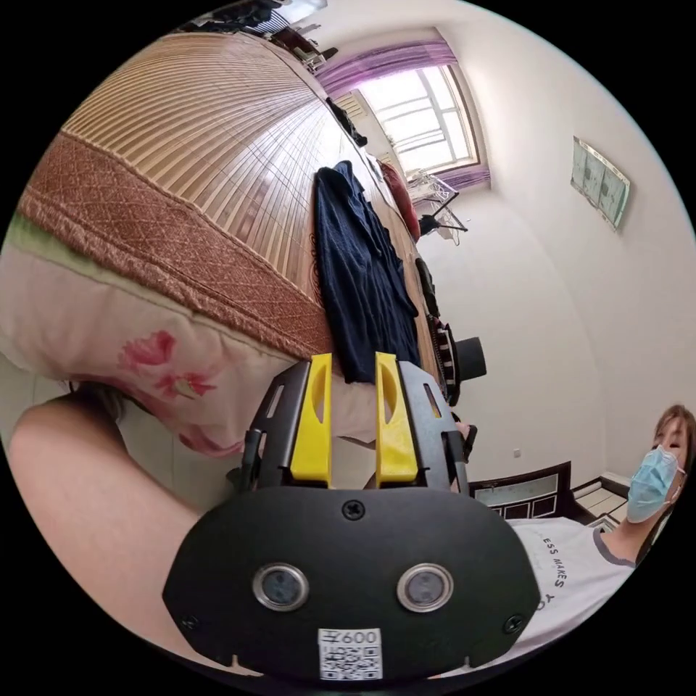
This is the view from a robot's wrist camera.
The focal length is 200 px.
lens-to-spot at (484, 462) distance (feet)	10.4
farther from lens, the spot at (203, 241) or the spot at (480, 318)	spot at (480, 318)
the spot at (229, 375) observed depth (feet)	0.6
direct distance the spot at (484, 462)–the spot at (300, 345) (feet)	14.7
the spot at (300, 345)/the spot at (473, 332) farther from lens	spot at (473, 332)
